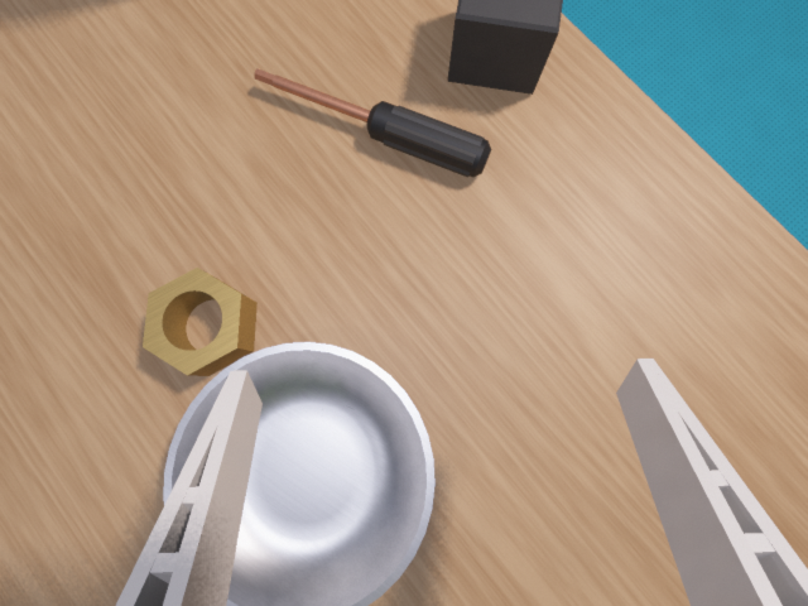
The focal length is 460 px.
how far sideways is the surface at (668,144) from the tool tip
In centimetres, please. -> right by 12
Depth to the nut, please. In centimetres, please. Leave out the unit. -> 20
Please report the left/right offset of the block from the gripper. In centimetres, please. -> right by 4
